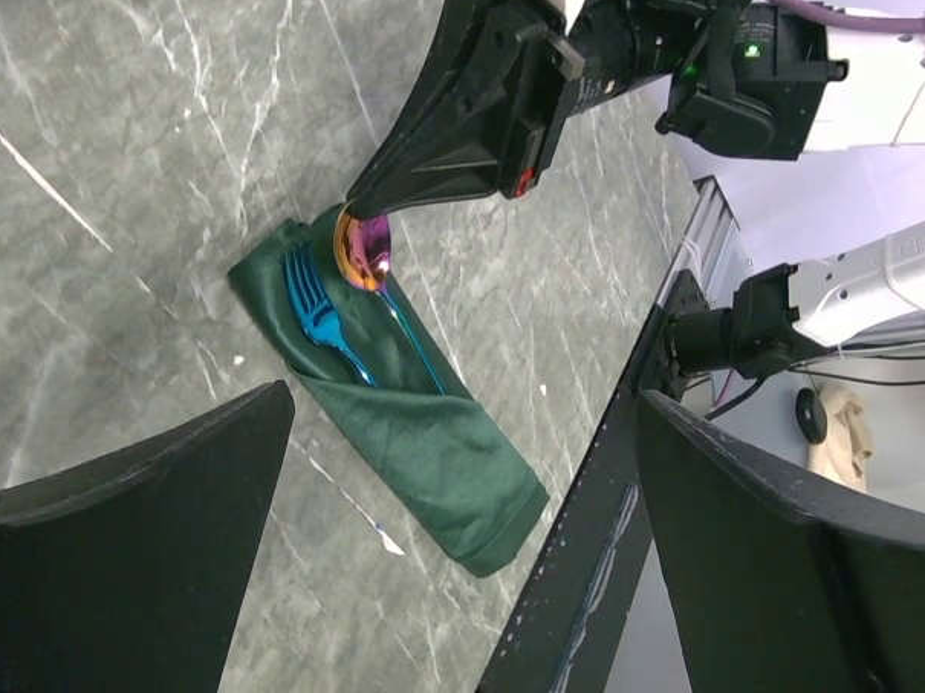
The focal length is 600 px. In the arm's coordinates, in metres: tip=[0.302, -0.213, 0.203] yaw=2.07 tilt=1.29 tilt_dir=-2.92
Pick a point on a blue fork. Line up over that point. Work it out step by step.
Blue fork: at (312, 306)
Going straight down, the gripper lands at: (189, 448)
Error right in the image ≈ 0.044 m
Error up in the image ≈ 0.076 m
Image right, in the arm's axes = (cos(yaw), sin(yaw)) = (cos(2.07), sin(2.07)) = (-0.479, 0.878)
Image up, in the arm's axes = (-sin(yaw), cos(yaw)) = (-0.878, -0.479)
Move = error right × image right + error up × image up = 0.044 × (-0.479, 0.878) + 0.076 × (-0.878, -0.479) = (-0.088, 0.002) m
Goal = tip + move = (0.302, -0.213) + (-0.088, 0.002) = (0.214, -0.211) m
Distance to move = √((-0.088)² + 0.002²) = 0.088 m
Already lined up (within 0.02 m)? 0.088 ≥ 0.02, so no
